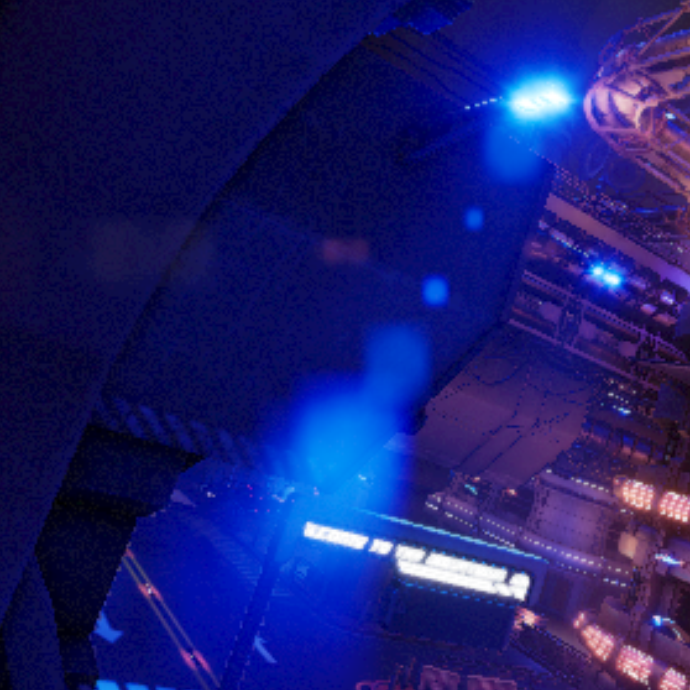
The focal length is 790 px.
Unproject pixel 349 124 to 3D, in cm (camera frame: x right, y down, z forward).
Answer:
(10, -304, 1063)

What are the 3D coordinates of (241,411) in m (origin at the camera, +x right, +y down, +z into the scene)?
(-1.54, 0.97, 13.08)

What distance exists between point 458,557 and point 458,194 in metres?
6.31

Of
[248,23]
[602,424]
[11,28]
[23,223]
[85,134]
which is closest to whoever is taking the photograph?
[248,23]

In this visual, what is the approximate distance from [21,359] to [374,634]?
98.4ft

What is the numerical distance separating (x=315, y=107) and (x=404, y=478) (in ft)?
99.0

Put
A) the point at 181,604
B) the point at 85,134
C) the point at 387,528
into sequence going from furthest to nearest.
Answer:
1. the point at 181,604
2. the point at 387,528
3. the point at 85,134

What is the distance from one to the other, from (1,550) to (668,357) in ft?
111

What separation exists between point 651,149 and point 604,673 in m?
22.4

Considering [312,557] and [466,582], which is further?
[312,557]

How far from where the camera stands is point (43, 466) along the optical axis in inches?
385

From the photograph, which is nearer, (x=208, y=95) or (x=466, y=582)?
(x=208, y=95)

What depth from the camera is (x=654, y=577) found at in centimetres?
2460

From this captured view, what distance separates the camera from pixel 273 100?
7.54 meters

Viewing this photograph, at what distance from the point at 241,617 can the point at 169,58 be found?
29.2 m

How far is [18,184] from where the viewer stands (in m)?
8.60

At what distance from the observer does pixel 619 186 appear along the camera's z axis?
6253 centimetres

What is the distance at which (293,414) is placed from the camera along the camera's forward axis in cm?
1322

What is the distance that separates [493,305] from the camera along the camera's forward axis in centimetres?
1191

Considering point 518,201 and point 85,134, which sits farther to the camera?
point 518,201

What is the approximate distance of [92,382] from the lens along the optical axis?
990 cm

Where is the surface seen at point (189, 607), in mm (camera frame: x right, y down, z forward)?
(-5561, 9631, 32532)

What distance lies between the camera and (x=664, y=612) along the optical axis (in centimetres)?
2457
